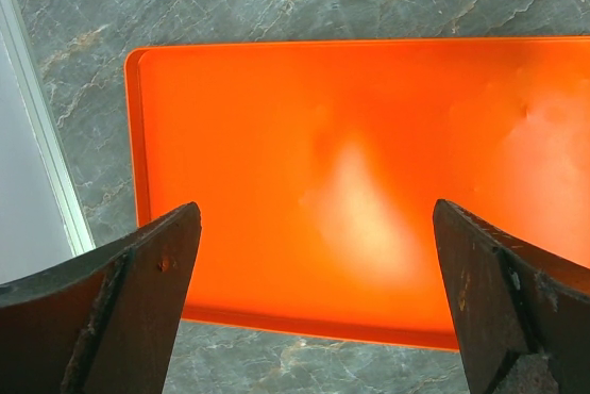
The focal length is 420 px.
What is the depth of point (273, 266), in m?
0.306
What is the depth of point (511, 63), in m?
0.252
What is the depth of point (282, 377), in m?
0.321
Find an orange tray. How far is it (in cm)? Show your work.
Position in the image: (316, 153)
Endpoints: (384, 41), (389, 342)
Span in pixels = sqrt((389 - 384)^2 + (342 - 41)^2) = 301 px
Actual span: about 20.8 cm
Distance from the camera = focal length * actual span / span in pixels = 420 * 20.8 / 301 = 29.0 cm
